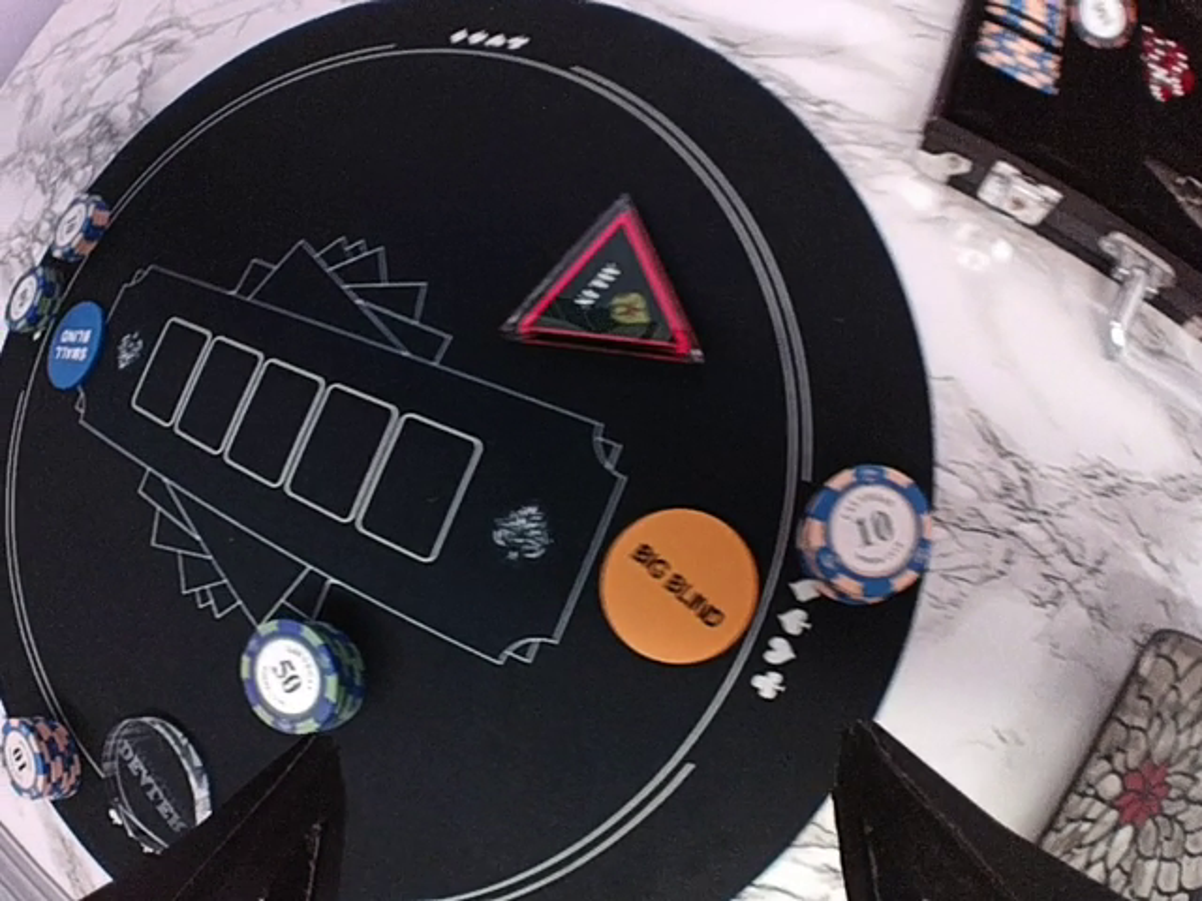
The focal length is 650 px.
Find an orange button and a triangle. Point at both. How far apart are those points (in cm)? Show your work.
Orange button: pixel (678, 573), depth ≈ 19.9 cm
Triangle: pixel (607, 299), depth ≈ 22.1 cm
Difference across the image ≈ 9.3 cm
Depth difference = 22.1 − 19.9 = 2.2 cm
Distance = √(difference across the image² + depth difference²) = √(9.3² + 2.2²) = 9.6 cm
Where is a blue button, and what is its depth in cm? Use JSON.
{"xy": [77, 338], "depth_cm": 26.4}
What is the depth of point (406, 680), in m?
0.208
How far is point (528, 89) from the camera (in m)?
0.256
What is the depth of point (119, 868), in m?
0.204
